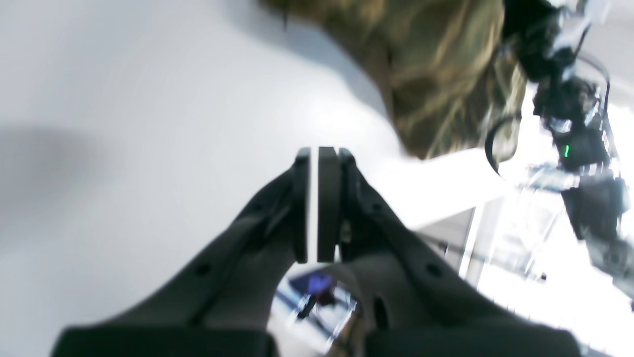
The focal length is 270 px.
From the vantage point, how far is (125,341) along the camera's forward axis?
40 mm

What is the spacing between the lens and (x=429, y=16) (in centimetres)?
20.6

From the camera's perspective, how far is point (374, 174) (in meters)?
0.26

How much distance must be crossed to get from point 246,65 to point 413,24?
0.453ft

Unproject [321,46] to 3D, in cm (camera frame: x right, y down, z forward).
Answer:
(0.0, -8.8, 17.5)

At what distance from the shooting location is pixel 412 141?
275 millimetres

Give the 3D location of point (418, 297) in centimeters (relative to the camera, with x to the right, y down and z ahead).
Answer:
(2.1, 2.5, 5.9)

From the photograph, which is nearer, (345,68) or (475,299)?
(475,299)

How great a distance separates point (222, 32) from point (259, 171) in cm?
7.7

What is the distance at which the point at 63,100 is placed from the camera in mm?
101

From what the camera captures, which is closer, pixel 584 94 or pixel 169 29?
pixel 169 29

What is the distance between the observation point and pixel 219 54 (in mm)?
134

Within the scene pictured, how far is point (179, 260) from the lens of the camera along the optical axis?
149mm

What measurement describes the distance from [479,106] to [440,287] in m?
0.32

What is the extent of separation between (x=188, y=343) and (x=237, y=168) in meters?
0.13

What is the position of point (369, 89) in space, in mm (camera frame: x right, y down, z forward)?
(39, -75, 219)

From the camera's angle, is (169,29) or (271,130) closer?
(169,29)

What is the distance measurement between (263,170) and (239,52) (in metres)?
0.07

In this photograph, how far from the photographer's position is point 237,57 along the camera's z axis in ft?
0.46

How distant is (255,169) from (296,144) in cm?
3.4

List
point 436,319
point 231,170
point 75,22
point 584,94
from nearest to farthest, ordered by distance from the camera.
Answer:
1. point 436,319
2. point 75,22
3. point 231,170
4. point 584,94

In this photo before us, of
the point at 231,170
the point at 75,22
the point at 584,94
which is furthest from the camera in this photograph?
the point at 584,94

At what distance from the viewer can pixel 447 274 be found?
0.203 feet
